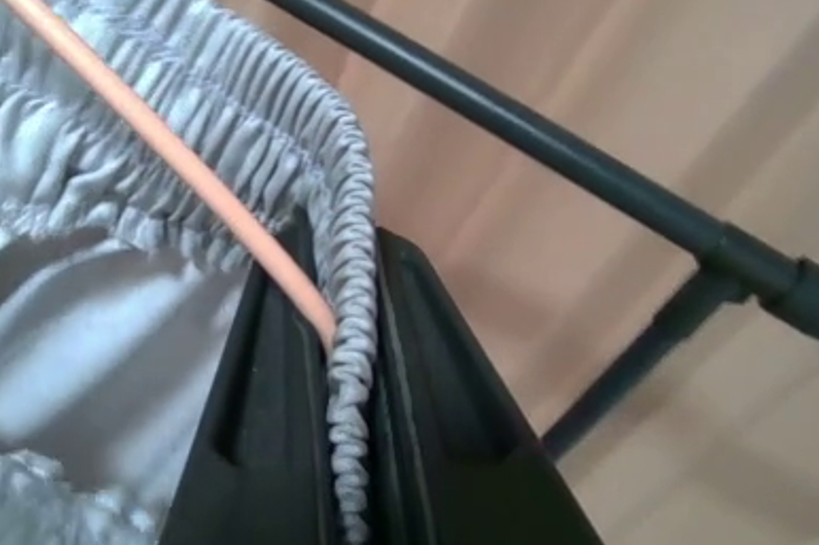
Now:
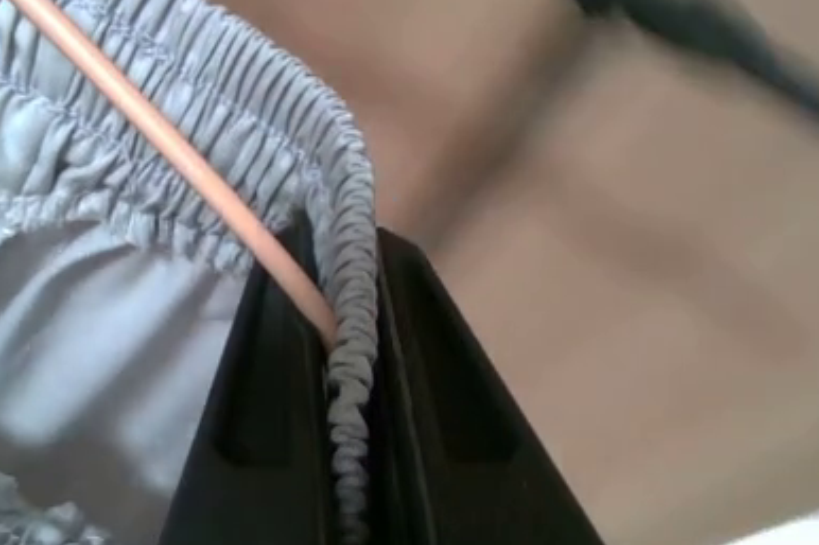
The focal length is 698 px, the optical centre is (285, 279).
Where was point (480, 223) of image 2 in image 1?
[604, 457]
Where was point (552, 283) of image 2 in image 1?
[683, 529]
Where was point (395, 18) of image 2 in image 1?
[524, 257]
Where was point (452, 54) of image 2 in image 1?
[579, 293]
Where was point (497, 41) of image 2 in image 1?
[623, 286]
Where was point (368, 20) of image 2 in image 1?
[498, 257]
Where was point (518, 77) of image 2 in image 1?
[645, 320]
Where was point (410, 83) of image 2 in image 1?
[536, 316]
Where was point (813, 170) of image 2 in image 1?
out of view
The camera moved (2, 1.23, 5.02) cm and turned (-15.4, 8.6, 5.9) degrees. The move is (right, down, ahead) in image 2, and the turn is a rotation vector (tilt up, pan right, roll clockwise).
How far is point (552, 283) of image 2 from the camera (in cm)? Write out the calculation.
In image 1: (683, 529)
Lens distortion: small
Without the rotation = (683, 529) rotated by (15.4, -8.6, -5.9) degrees = (551, 290)
Shift in y = 290 − 283 = 7 px, too small to triangulate
Depth ≈ 77.5 cm
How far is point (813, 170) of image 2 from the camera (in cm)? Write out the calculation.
In image 1: out of view, so can't triangulate
Depth ≈ 60.9 cm
